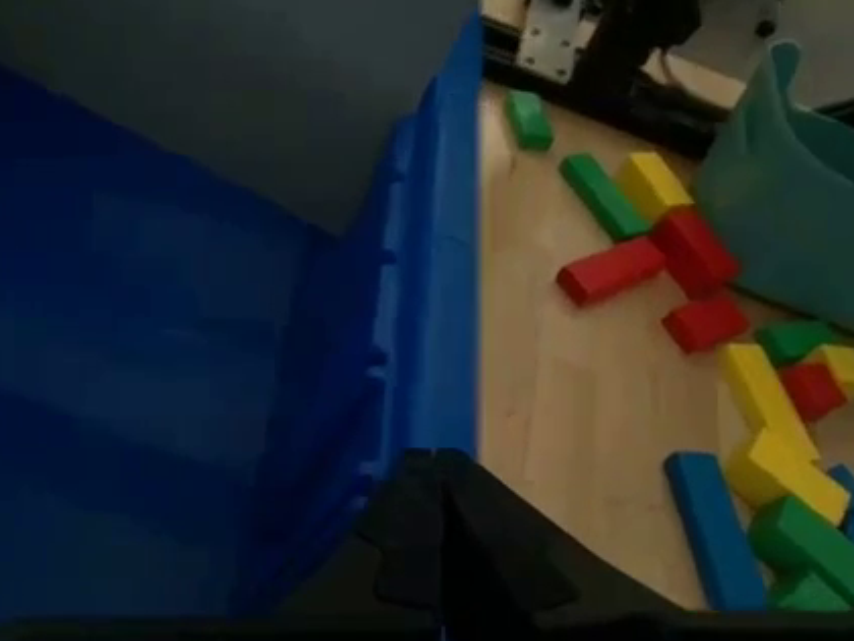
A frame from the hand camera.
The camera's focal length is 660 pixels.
Q: how far are the fingertips from the blue block at pixel [718, 540]? Use cm. Answer in JSON.
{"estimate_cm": 28.7}

